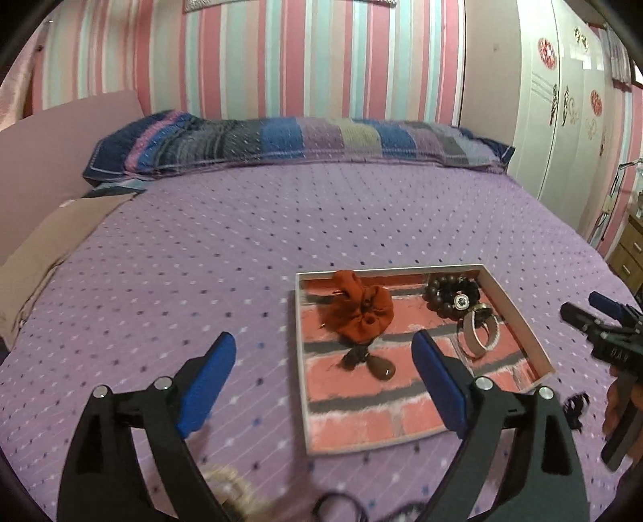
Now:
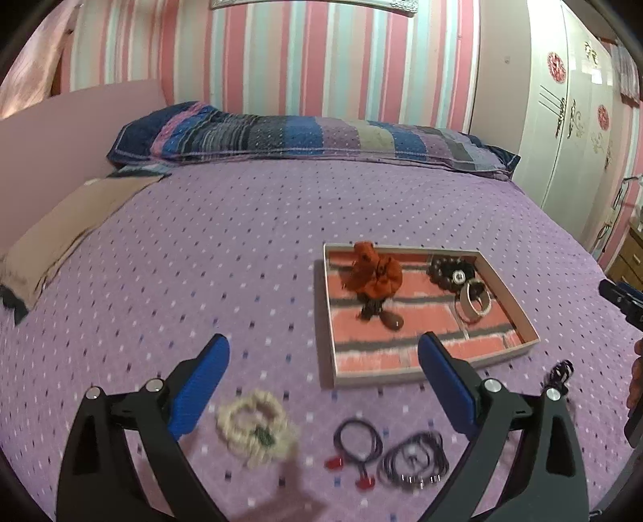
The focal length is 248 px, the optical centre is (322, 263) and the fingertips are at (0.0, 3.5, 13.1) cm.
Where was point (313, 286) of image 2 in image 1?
[286, 326]
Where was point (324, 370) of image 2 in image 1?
[298, 436]
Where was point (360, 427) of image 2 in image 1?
[341, 500]
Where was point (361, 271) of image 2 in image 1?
[342, 308]
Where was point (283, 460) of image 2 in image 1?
out of view
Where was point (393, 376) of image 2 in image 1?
[380, 446]
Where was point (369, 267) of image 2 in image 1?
[351, 303]
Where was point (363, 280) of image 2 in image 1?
[345, 319]
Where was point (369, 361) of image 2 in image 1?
[352, 422]
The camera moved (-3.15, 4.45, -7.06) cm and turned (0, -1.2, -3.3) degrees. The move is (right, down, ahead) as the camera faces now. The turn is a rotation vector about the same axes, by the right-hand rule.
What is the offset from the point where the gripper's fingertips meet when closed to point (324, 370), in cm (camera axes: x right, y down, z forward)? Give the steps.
Same point in image 1: (298, 436)
Lens distortion: too large to triangulate
Depth by eye ≈ 27.4 cm
Right of the camera ≈ 0.3 cm
Down from the camera ≈ 12.6 cm
From the fingertips = (right, down, depth) − fingertips = (0.3, 12.6, 27.4) − (0.0, 3.5, 13.1) = (0.3, 9.1, 14.3) cm
Is that point where the fingertips would close? no
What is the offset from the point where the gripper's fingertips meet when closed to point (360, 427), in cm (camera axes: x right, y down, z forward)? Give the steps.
Same point in image 1: (341, 500)
Lens distortion: too large to triangulate
Depth by eye ≈ 21.7 cm
Right of the camera ≈ 4.0 cm
Down from the camera ≈ 17.3 cm
From the fingertips = (right, down, depth) − fingertips = (4.0, 17.3, 21.7) − (0.0, 3.5, 13.1) = (4.0, 13.8, 8.6) cm
Is that point where the fingertips would close? no
